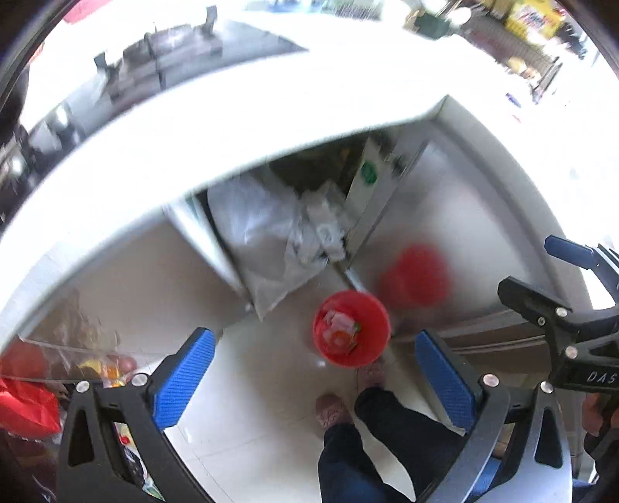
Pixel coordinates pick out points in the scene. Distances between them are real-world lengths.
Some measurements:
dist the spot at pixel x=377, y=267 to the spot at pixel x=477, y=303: 33 centimeters
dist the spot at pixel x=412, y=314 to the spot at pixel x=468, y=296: 24 centimeters
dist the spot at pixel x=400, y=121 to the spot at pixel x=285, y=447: 97 centimeters
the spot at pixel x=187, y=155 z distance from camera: 14 centimeters
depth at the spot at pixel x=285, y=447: 66 centimeters
